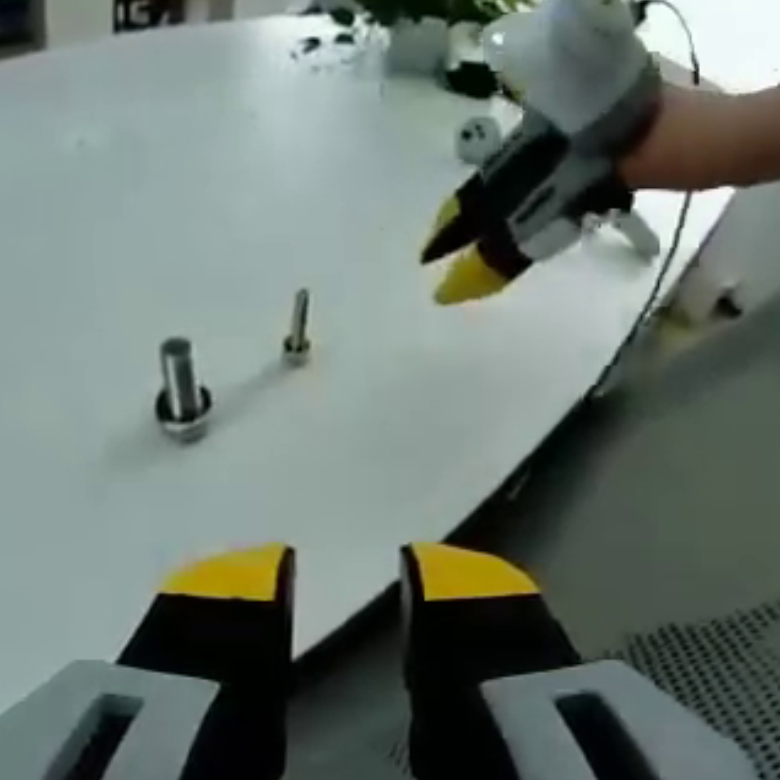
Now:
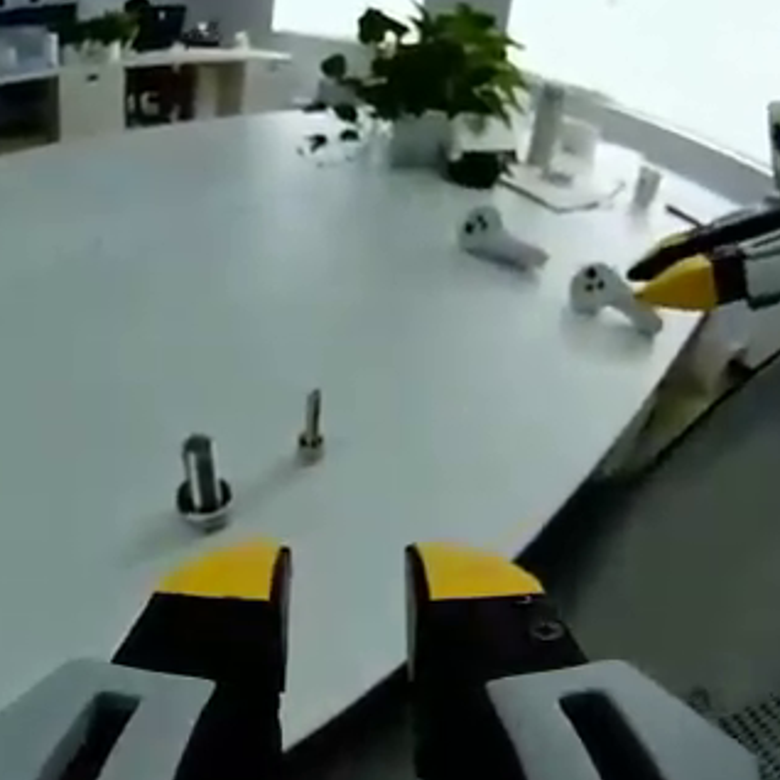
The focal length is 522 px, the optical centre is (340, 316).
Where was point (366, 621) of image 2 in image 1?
[350, 539]
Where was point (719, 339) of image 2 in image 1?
[713, 275]
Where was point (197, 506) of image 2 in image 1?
[176, 415]
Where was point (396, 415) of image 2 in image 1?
[385, 323]
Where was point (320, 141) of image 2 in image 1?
[313, 43]
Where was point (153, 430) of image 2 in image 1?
[134, 337]
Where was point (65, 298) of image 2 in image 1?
[46, 204]
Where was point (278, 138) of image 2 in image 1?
[270, 43]
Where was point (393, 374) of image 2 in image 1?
[383, 280]
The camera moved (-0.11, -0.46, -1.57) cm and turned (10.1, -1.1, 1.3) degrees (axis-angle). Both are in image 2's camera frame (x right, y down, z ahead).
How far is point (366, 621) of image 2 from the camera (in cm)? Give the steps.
In image 1: (350, 539)
Lens distortion: too large to triangulate
Depth by eye ≈ 26.7 cm
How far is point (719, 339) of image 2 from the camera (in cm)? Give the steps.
In image 1: (713, 275)
Lens distortion: too large to triangulate
Depth by eye ≈ 200.7 cm
